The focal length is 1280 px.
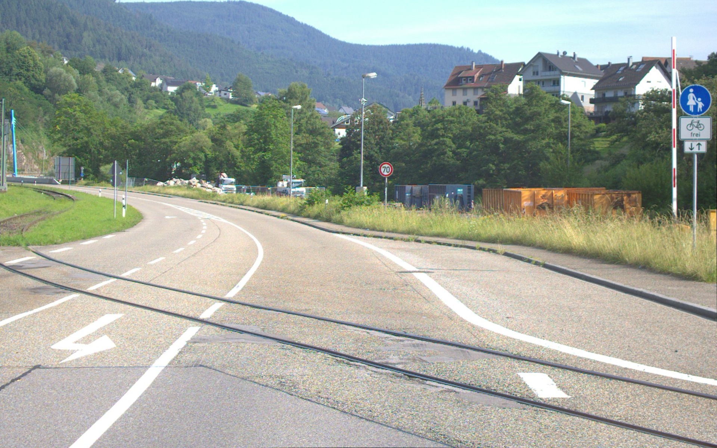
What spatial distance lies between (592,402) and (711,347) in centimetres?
397

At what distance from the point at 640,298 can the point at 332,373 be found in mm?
9380

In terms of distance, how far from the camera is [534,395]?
32.0 feet

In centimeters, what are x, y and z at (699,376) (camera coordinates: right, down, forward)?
(290, 132, 1081)

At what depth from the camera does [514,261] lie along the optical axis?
29.3 m

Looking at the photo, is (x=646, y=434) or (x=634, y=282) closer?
(x=646, y=434)

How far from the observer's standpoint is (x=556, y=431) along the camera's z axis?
8.09 m

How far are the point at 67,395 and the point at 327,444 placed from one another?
2604 mm

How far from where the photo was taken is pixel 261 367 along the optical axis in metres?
11.0

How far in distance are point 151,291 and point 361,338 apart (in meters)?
7.30

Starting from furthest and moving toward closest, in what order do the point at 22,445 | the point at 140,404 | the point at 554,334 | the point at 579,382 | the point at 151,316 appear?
the point at 151,316
the point at 554,334
the point at 579,382
the point at 140,404
the point at 22,445

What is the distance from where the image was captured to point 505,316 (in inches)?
623

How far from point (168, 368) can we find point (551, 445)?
421 centimetres

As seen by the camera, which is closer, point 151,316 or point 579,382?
point 579,382

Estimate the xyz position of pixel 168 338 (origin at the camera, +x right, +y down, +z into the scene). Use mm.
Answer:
(-1932, 1216, 13218)

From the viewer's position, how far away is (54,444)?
294 inches

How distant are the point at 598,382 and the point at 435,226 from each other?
1372 inches

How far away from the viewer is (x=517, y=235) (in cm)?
3810

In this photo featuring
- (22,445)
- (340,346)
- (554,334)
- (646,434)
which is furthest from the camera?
(554,334)

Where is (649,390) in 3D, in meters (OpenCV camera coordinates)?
(2.26, 1.31, 9.87)

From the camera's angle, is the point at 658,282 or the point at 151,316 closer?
the point at 151,316

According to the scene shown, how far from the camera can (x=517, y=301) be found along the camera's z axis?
60.6ft

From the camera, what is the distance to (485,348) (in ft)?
40.8
